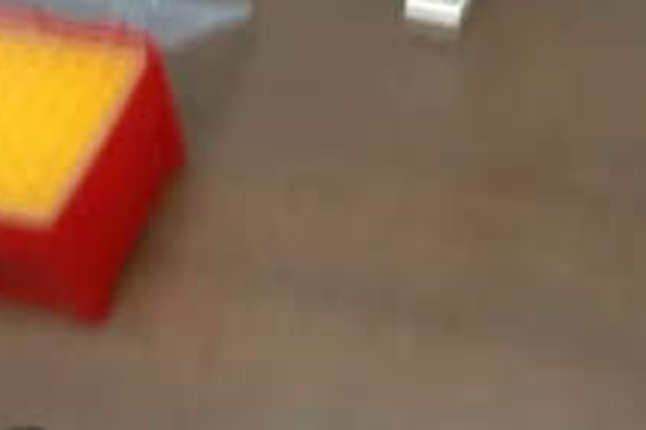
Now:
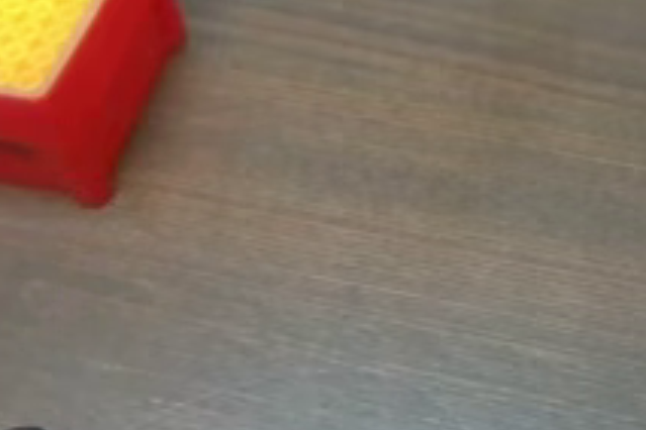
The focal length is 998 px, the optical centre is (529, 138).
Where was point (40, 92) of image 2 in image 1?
[46, 213]
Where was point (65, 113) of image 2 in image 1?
[68, 234]
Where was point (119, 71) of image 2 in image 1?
[123, 193]
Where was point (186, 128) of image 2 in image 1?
[184, 247]
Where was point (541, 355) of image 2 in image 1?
out of view
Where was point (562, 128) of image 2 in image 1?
[548, 248]
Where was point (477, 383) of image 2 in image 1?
out of view
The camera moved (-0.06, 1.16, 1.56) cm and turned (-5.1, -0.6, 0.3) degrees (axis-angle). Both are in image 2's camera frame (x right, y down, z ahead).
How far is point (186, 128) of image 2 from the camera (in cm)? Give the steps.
In image 1: (184, 247)
Lens distortion: small
Without the rotation = (184, 247) rotated by (5.1, 0.6, -0.3) degrees = (198, 159)
Parallax in y = 159 - 128 = 31 px
Pixels from centre = 159 - 138 = 21 px
Depth = (focal length · move down - pixels from centre · move ahead) / parallax = (998 · 1.16 - 21 · 1.56) / 31 = (1157.68 - 32.76) / 31 = 1124.92 / 31 = 36.3 cm
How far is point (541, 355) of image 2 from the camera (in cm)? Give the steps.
In image 1: out of view, so can't triangulate
Depth by eye ≈ 31.4 cm
